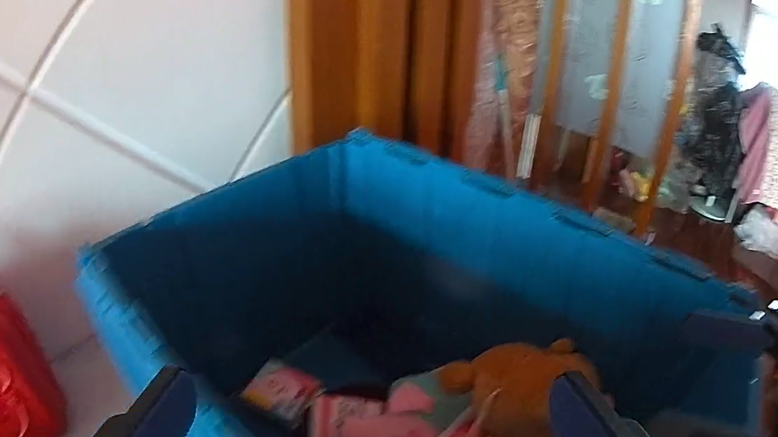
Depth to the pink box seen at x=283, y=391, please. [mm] Close to 536 mm.
